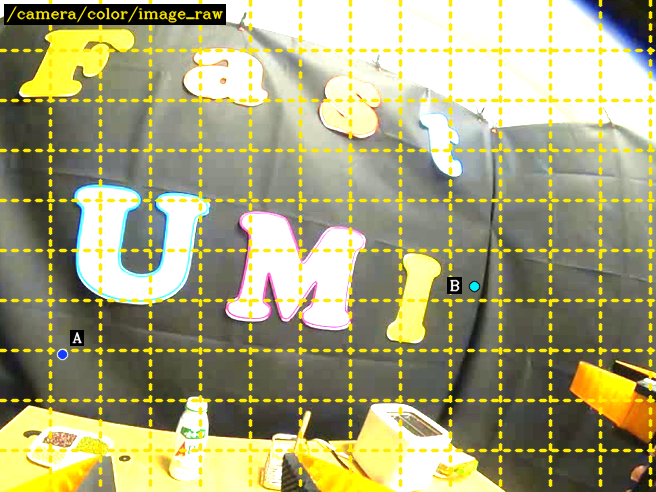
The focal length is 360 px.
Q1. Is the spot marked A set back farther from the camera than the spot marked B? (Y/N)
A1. N

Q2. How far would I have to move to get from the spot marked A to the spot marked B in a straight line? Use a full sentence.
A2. The spot marked B lies at a distance from the spot marked A of about 133.4cm.

